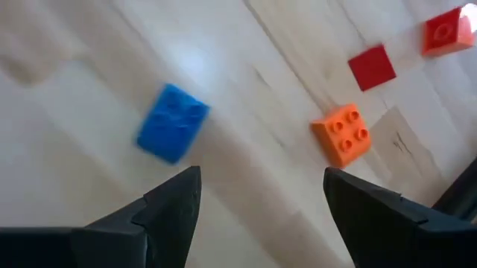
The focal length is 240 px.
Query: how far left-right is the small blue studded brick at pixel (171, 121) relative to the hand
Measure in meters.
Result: 0.056 left
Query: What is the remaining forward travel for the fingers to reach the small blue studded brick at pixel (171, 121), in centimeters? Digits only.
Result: 5.0
